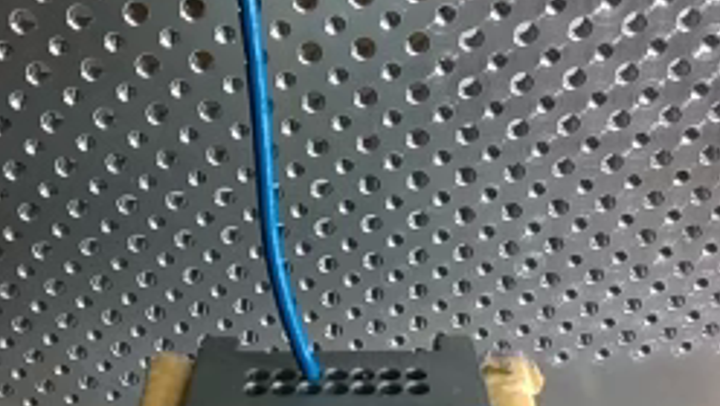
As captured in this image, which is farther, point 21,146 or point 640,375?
point 640,375

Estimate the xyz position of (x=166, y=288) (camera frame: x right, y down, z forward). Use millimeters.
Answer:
(-86, 38, 383)

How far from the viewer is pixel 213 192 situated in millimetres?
359

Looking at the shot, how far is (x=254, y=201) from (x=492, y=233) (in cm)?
10.5

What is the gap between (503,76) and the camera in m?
0.34

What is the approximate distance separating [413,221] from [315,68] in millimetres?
85

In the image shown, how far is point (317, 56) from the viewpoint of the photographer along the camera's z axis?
0.33 m

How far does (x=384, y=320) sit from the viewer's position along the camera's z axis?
0.40 metres

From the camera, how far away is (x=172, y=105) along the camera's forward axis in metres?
0.34

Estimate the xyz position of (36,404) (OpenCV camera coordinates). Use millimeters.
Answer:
(-158, 98, 417)

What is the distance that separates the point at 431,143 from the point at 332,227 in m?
0.06

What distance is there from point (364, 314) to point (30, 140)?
0.16 meters

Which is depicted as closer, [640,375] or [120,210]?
[120,210]

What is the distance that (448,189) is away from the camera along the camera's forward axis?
0.37m

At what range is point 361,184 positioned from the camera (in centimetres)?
36.4

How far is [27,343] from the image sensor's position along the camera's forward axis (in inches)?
15.46

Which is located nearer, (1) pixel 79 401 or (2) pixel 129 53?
(2) pixel 129 53

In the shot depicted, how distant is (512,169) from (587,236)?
0.05 meters

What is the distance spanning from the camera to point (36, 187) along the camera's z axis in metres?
0.35

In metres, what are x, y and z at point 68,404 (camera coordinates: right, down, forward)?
(-0.142, 0.098, 0.416)

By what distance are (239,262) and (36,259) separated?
86 millimetres
